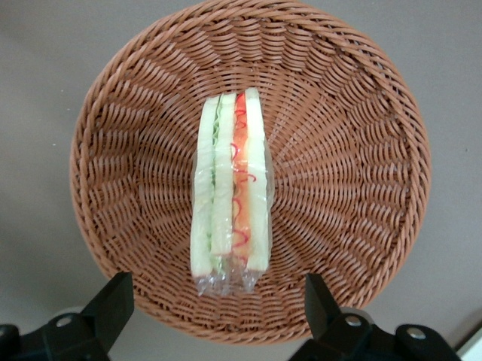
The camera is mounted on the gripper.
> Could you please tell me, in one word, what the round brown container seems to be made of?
Wicker
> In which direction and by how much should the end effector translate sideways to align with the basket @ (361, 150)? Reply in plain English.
With respect to the gripper tips, the lateral displacement of the basket @ (361, 150) is 12.2 cm right.
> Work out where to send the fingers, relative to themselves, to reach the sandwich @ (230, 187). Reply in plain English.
For the jaws to reach the sandwich @ (230, 187), they need to travel 0.4 cm right, 4.5 cm up and 3.7 cm forward.
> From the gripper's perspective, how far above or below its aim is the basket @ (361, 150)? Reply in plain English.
In the eye-in-hand camera, the up/down gap between the gripper's aim and the basket @ (361, 150) is 6.5 cm up.
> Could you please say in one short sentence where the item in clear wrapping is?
The wrapped sandwich is in the round woven basket.
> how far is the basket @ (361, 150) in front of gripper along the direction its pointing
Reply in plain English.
Along the gripper's pointing direction, the basket @ (361, 150) lies ahead of the fingertips by 11.8 cm.
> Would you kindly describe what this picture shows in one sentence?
A wrapped sandwich with white bread and green and orange-red fillings lies in a round brown woven basket on a grey surface, with two black gripper fingers at the bottom of the view.
